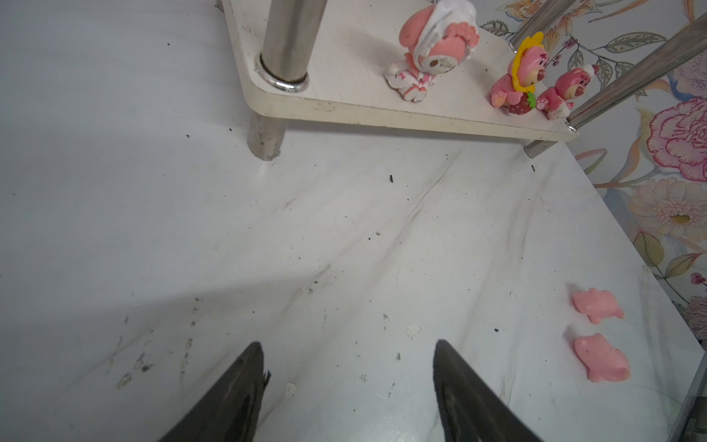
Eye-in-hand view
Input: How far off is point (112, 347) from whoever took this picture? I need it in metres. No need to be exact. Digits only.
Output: 0.11
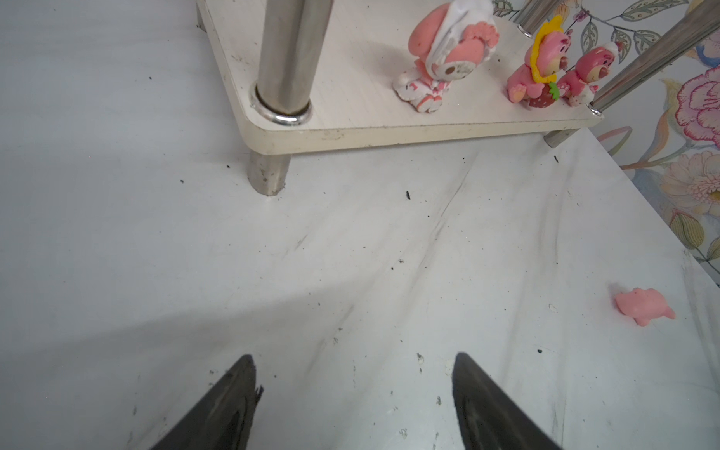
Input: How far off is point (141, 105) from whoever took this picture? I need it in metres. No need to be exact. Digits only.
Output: 0.17
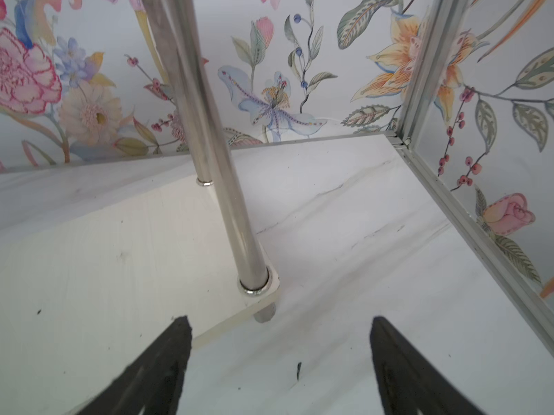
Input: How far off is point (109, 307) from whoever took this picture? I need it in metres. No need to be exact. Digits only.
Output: 0.21
